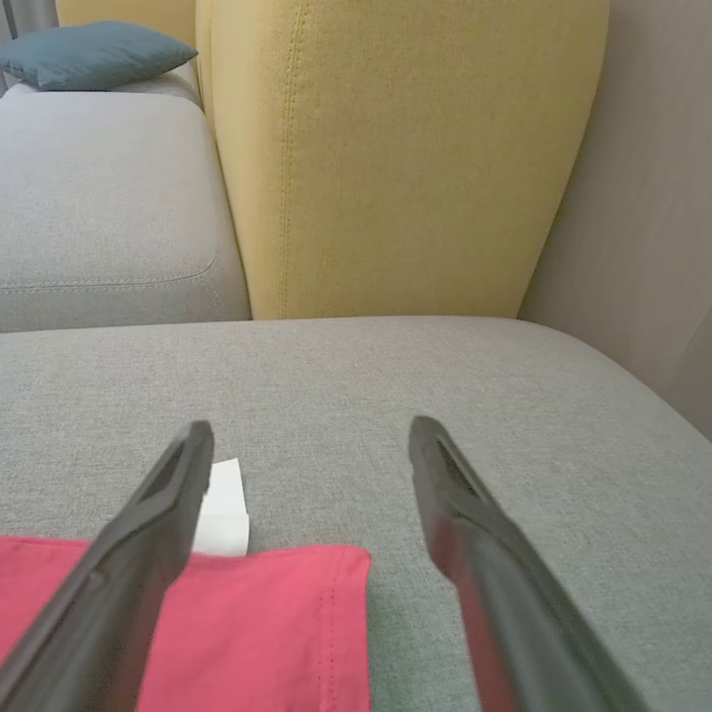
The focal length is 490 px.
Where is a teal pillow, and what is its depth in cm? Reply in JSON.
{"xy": [89, 53], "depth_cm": 129.7}
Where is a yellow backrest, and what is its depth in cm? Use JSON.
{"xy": [400, 149], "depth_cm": 40.8}
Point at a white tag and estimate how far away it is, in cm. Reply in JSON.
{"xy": [222, 520], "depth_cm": 22.1}
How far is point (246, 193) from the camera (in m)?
0.533
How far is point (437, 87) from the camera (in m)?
0.382
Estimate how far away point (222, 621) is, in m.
0.182
